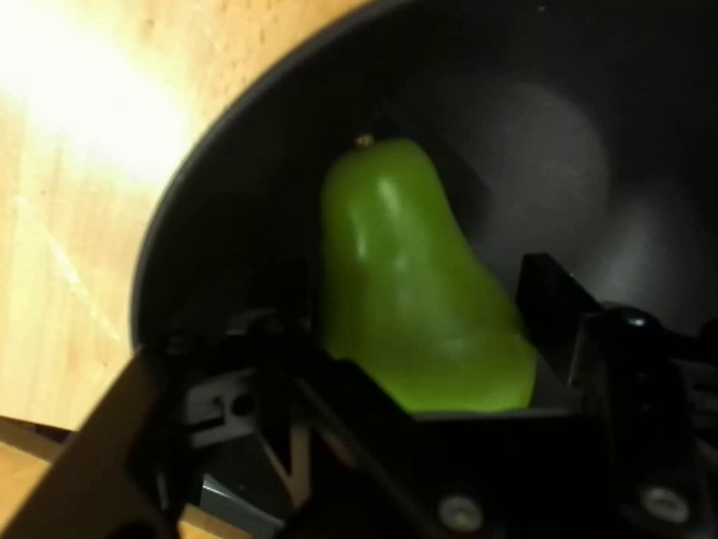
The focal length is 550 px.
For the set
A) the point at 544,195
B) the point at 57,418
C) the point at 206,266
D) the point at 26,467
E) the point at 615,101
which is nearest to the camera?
the point at 206,266

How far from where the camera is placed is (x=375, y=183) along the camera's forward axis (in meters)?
0.14

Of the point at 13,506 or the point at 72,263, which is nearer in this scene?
the point at 72,263

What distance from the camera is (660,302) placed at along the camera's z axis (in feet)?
0.57

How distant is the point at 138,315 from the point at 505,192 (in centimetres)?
11.3

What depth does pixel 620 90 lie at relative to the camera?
0.485ft

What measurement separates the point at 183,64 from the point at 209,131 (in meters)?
0.07

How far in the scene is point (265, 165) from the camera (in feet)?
0.39

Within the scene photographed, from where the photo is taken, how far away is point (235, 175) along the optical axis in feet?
0.35

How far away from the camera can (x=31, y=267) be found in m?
0.18

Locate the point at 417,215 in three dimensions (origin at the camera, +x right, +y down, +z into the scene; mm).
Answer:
(15, -13, 138)

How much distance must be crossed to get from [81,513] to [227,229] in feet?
0.23

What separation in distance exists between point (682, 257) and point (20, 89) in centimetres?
19.2

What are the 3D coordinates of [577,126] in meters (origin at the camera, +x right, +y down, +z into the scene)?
(0.062, -0.041, 0.158)

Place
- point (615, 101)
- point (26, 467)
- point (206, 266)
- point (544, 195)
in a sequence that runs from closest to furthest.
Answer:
1. point (206, 266)
2. point (615, 101)
3. point (544, 195)
4. point (26, 467)

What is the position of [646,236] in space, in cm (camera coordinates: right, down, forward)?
(8.8, -1.0, 17.1)

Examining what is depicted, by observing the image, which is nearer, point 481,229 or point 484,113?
point 484,113

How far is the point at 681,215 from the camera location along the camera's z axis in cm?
16.0

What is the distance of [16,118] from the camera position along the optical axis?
0.15 m

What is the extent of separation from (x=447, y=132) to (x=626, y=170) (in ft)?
0.18

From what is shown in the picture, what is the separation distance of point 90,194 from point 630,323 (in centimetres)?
15.1

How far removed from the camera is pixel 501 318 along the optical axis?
0.466ft
